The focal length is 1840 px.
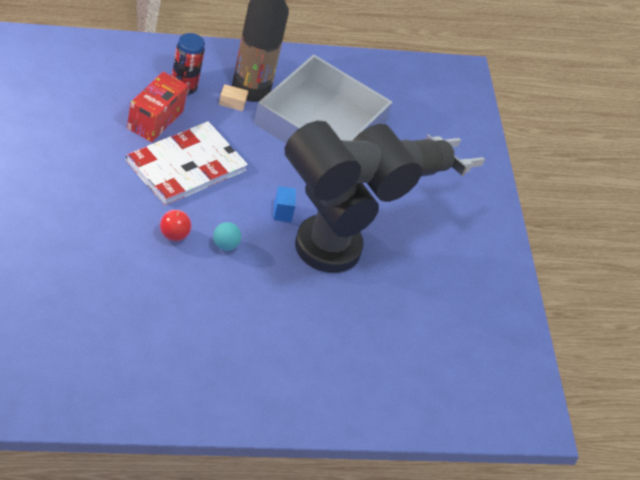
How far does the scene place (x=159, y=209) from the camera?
12.331ft

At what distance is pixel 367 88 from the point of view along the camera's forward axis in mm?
4025

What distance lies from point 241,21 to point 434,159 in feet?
6.711

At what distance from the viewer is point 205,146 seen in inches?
152.62

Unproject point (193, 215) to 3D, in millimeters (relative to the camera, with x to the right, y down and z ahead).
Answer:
(-259, -50, 3765)

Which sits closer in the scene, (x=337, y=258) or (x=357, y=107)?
(x=337, y=258)

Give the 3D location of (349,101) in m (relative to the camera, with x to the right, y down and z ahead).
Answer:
(0.065, -0.307, 4.075)

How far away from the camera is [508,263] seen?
12.598 feet

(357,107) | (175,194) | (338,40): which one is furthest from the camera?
(338,40)

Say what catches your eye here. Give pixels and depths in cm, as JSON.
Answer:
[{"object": "book", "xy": [186, 163], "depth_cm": 383.3}, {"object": "bin", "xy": [322, 102], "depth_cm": 405.7}]

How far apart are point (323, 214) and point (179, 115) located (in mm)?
488

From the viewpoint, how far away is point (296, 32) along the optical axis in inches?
220.46

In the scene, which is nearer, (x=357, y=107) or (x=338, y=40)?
(x=357, y=107)

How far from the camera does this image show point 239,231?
12.126ft

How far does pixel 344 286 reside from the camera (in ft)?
12.180

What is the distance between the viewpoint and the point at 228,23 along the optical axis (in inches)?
219.26

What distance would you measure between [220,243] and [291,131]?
1.194 feet

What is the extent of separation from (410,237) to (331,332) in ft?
1.077
